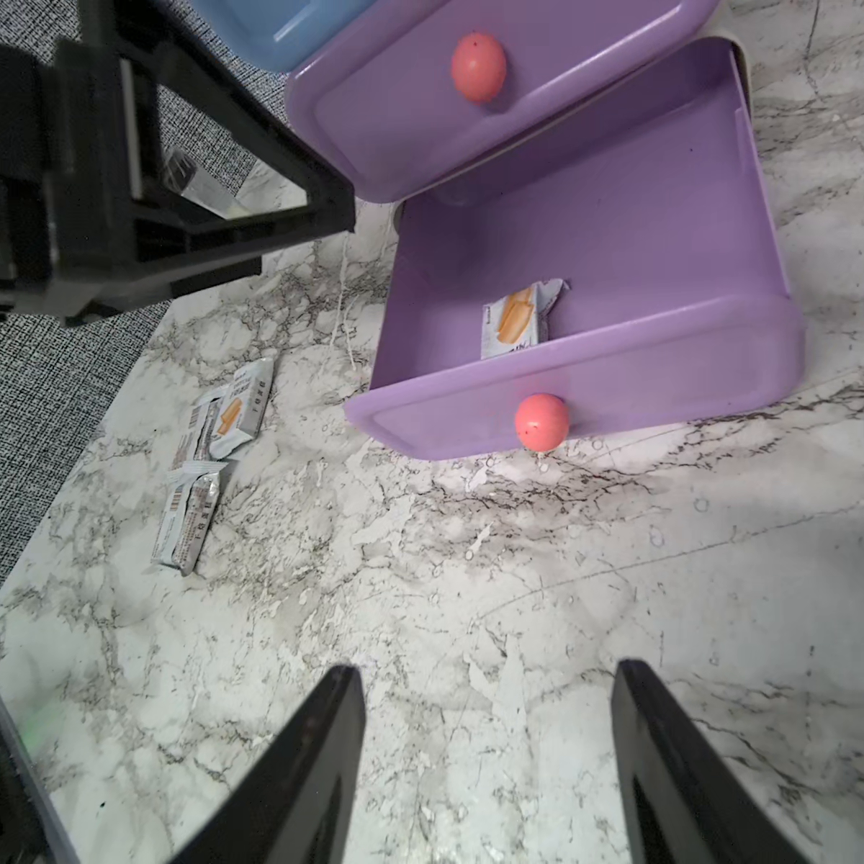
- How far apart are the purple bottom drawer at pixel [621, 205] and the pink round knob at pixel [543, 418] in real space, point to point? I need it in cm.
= 15.3
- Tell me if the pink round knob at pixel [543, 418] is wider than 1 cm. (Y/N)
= Y
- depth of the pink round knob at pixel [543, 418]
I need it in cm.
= 20.4
